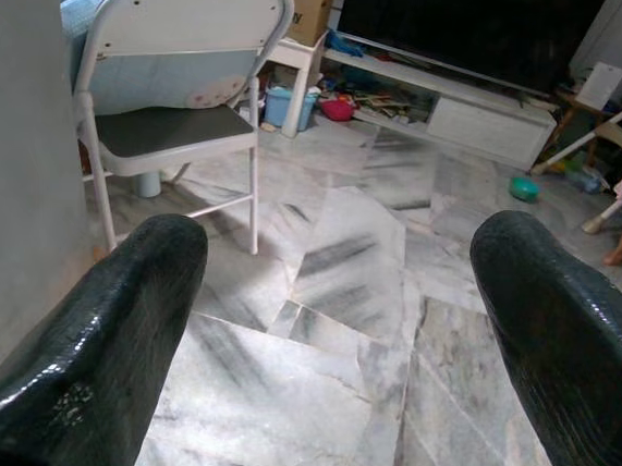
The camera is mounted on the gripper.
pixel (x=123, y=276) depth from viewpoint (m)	0.07
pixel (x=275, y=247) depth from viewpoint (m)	1.35
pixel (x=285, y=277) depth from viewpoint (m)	1.25
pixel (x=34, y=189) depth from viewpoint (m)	0.60
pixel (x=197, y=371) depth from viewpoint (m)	0.96
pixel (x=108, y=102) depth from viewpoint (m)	0.88
